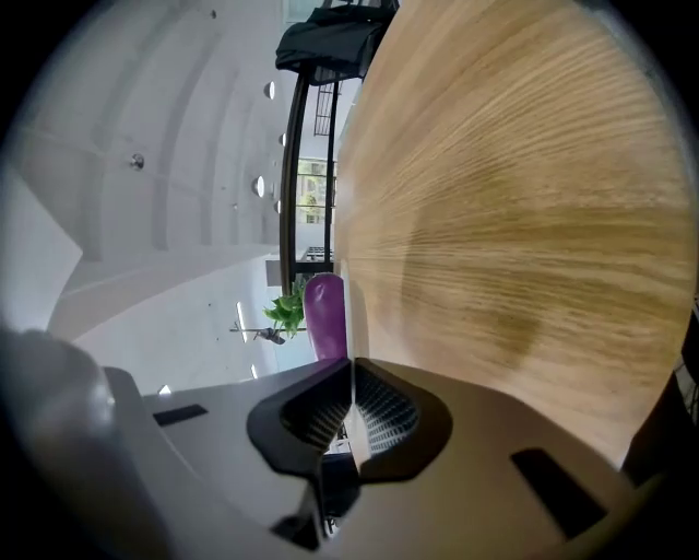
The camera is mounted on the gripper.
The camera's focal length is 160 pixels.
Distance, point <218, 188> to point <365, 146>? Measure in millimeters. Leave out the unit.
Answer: 5274
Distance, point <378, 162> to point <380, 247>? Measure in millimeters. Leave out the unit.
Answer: 145
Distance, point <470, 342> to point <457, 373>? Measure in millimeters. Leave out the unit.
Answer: 30
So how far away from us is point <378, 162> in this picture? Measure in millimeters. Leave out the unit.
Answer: 239
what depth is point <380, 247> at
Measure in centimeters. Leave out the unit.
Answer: 25.1
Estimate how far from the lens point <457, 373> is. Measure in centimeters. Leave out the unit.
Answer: 10.4
